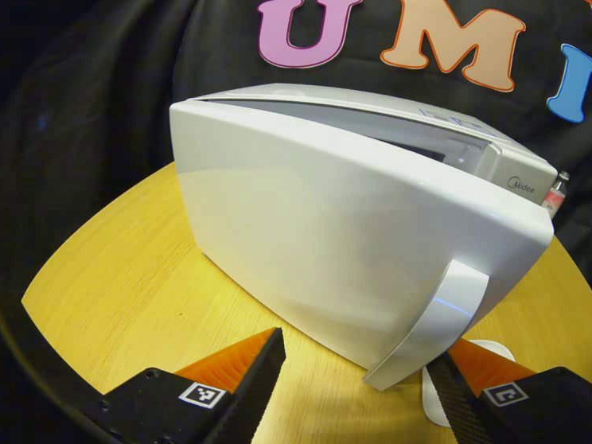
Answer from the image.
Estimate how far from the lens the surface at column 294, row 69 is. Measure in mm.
586

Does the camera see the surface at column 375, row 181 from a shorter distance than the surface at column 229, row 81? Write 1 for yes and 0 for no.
1

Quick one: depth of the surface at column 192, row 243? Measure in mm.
400

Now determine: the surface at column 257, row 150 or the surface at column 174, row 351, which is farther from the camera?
surface at column 174, row 351

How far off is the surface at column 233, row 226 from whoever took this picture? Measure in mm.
218

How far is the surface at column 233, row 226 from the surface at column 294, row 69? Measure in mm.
603

